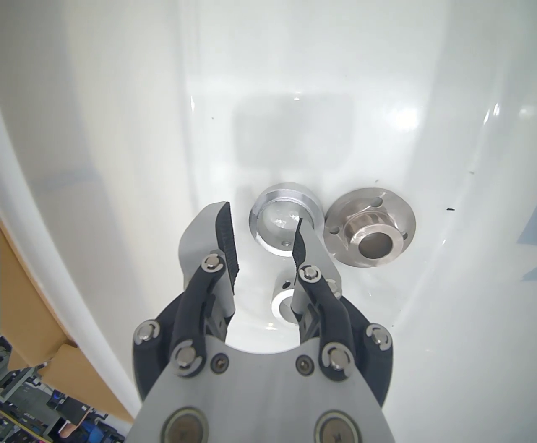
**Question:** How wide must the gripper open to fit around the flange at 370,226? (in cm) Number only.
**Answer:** 5.6

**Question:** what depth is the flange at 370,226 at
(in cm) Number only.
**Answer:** 11.3

